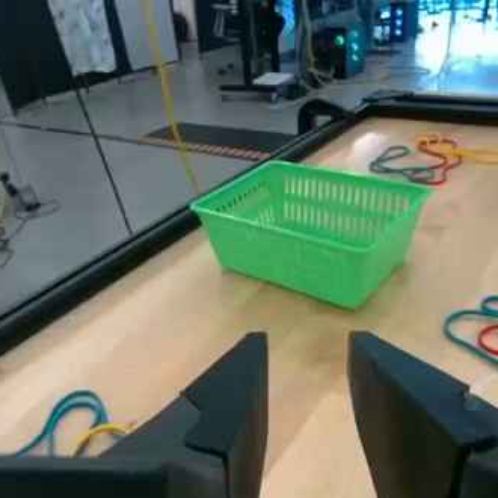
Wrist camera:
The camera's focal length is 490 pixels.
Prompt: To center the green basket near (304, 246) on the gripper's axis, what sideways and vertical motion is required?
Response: 17 mm to the right / 37 mm down

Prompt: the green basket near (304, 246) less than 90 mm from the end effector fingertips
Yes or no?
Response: no

